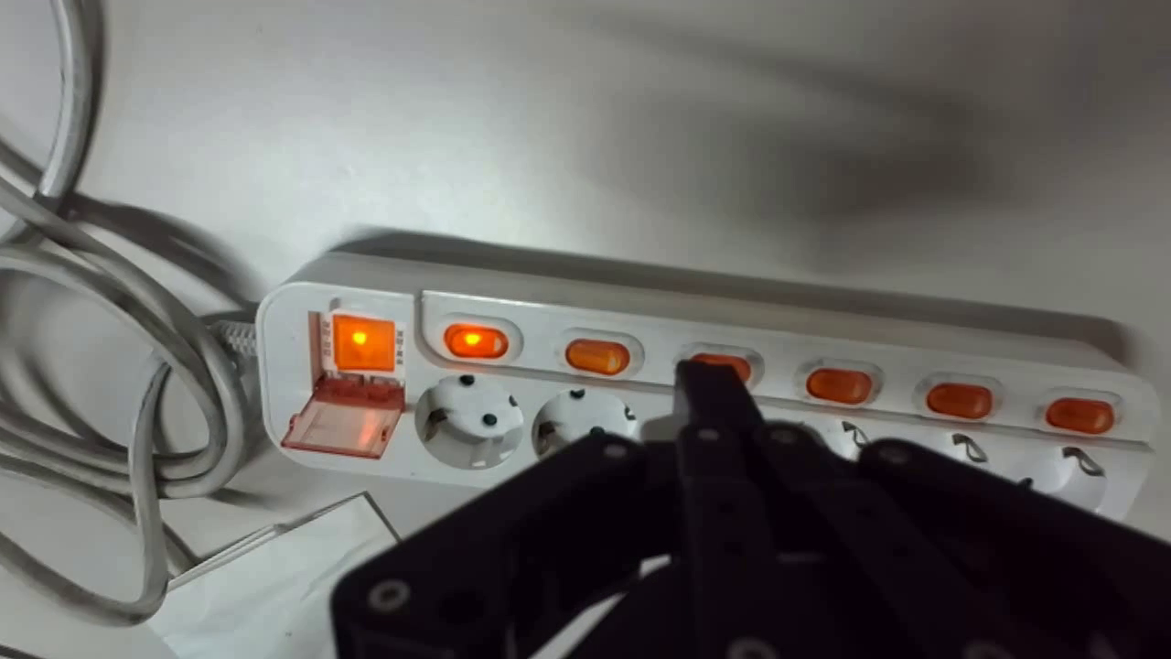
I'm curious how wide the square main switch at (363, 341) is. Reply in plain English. The square main switch at (363, 341) is approximately 0.9 inches in width.
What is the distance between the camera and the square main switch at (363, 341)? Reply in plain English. Seen from the camera, the square main switch at (363, 341) lies at a depth of 9.2 inches.
